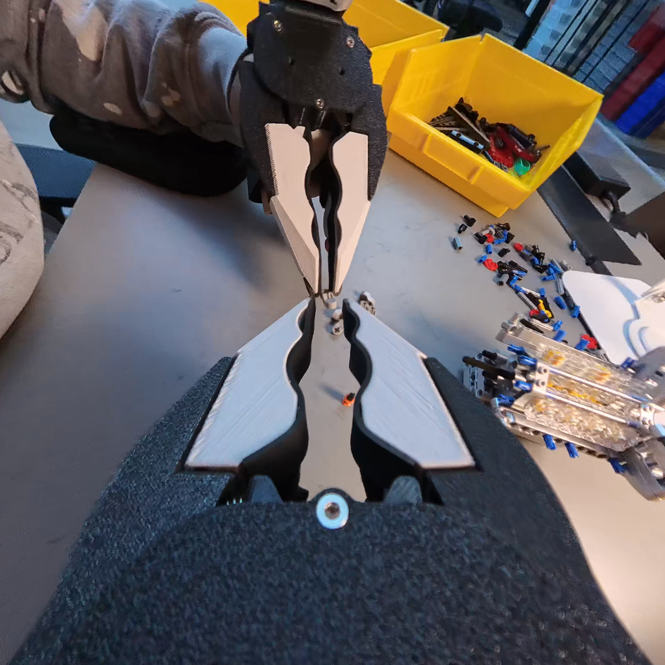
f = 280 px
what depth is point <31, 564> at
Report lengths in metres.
0.129 metres.
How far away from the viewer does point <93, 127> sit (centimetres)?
25.5 centimetres.
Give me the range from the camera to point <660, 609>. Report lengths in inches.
7.2 inches.
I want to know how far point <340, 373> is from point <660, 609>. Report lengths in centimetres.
25.9 centimetres.
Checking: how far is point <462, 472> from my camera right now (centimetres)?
6.3 centimetres.
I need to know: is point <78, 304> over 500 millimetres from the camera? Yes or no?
No.
